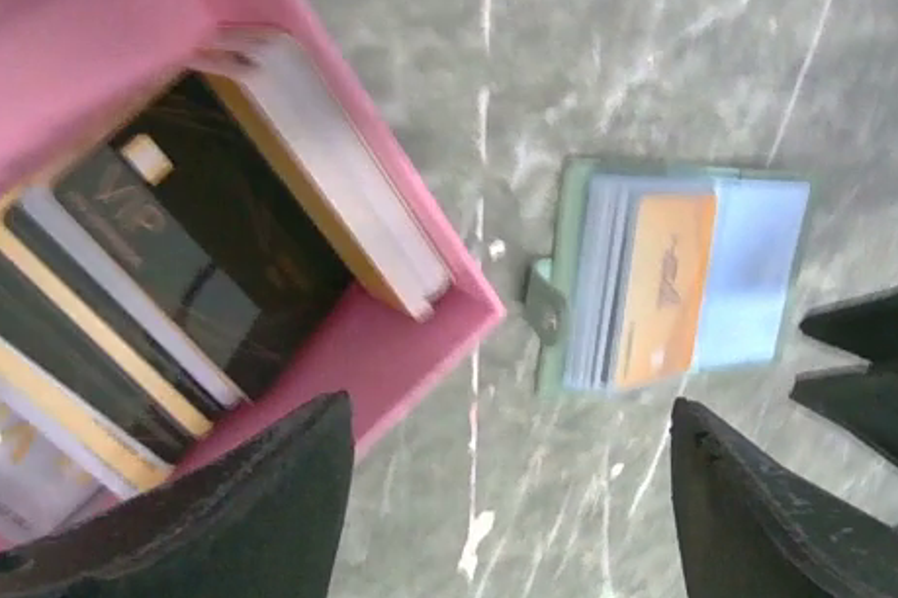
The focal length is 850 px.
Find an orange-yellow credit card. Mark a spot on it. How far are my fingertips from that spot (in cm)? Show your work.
Where the fingertips would meet: pixel (508, 413), depth ≈ 14.9 cm
Orange-yellow credit card: pixel (675, 215), depth ≈ 36.8 cm
Ahead = object depth − fingertip depth = 36.8 − 14.9 = 21.9 cm
Right of the fingertips ≈ 6.4 cm
Down from the fingertips ≈ -6.0 cm
Total distance = √(ahead² + right² + down²) = √(21.9² + 6.4² + (-6.0)²) = 23.6 cm
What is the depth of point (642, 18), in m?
0.350
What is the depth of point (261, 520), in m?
0.101
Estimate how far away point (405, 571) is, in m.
0.357
